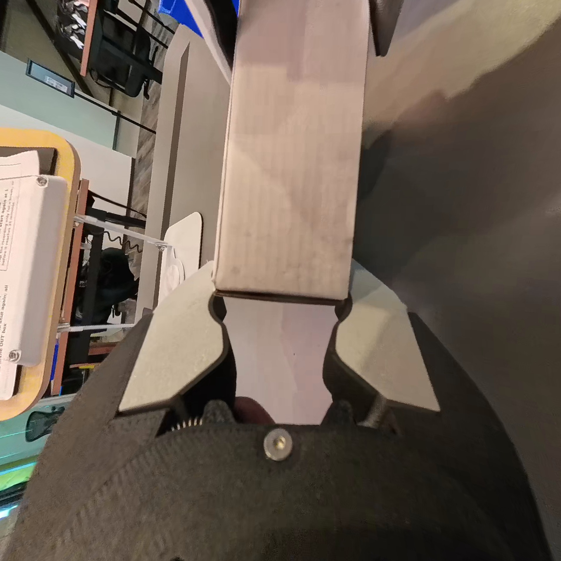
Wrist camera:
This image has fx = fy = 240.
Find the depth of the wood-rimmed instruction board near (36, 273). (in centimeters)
25.6

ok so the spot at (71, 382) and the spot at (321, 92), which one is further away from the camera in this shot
spot at (71, 382)

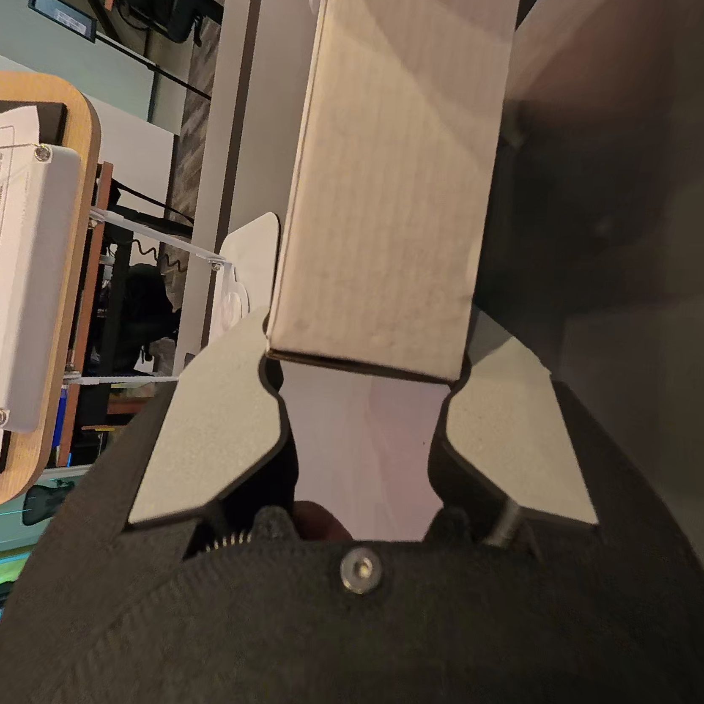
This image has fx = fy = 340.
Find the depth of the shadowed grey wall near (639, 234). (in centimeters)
11.9

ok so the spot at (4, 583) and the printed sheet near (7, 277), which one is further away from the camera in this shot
spot at (4, 583)

